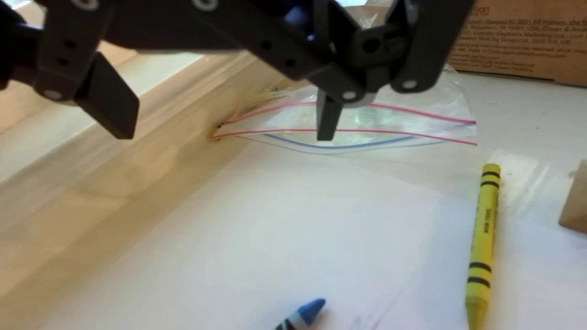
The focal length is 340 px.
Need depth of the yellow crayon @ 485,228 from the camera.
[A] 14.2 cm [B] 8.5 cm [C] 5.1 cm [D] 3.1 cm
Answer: A
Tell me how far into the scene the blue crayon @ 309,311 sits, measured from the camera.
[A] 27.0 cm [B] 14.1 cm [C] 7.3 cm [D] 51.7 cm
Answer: B
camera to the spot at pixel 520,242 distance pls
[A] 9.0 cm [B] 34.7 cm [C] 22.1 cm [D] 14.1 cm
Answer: D
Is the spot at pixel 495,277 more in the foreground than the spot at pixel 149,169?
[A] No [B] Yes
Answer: B
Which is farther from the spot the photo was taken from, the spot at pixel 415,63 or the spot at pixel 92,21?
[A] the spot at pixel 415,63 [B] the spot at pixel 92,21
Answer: A
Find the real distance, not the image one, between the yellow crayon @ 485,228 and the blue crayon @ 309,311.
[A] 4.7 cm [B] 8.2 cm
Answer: B
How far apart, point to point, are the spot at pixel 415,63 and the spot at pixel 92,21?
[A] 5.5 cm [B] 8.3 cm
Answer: B
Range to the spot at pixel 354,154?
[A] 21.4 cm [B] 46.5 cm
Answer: A
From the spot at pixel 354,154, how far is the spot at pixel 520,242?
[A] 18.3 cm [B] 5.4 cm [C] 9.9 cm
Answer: C
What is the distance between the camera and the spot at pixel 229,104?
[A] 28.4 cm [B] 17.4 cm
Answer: A
